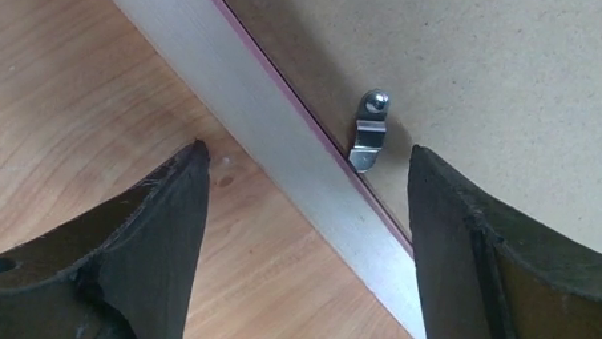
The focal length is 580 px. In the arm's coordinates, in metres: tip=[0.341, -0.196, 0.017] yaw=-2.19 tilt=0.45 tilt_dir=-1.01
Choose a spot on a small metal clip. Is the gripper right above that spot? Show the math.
Small metal clip: at (374, 103)
Spot straight below the gripper: (306, 156)
Error right in the image ≈ 0.017 m
Error up in the image ≈ 0.014 m
Image right, in the arm's axes = (cos(yaw), sin(yaw)) = (cos(-2.19), sin(-2.19)) = (-0.580, -0.814)
Image up, in the arm's axes = (-sin(yaw), cos(yaw)) = (0.814, -0.580)
Move = error right × image right + error up × image up = 0.017 × (-0.580, -0.814) + 0.014 × (0.814, -0.580) = (0.002, -0.022) m
New position = tip + move = (0.341, -0.196) + (0.002, -0.022) = (0.343, -0.218) m
Distance to move = √(0.002² + (-0.022)²) = 0.022 m
Lined up (within 0.02 m)? 0.022 ≥ 0.02, so no
